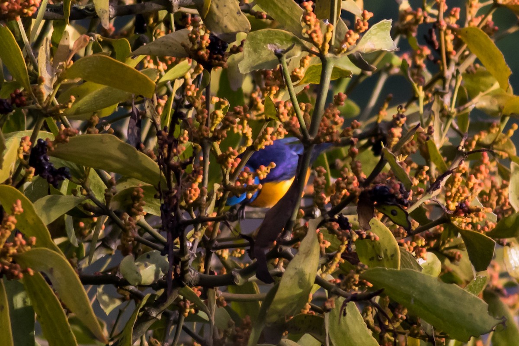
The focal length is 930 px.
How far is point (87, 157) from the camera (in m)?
0.705
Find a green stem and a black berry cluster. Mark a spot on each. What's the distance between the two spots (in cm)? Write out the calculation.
Green stem: pixel (312, 132), depth: about 70.8 cm
Black berry cluster: pixel (46, 165), depth: about 71.1 cm
Gap across the image: about 20.5 cm
Depth gap = 71.1 - 70.8 = 0.3 cm
Distance = sqrt(gap across the image^2 + depth gap^2) = sqrt(20.5^2 + 0.3^2) = 20.5 cm
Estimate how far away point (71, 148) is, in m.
0.703
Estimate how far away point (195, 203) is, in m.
0.768
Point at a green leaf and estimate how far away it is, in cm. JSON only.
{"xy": [434, 302], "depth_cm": 69.9}
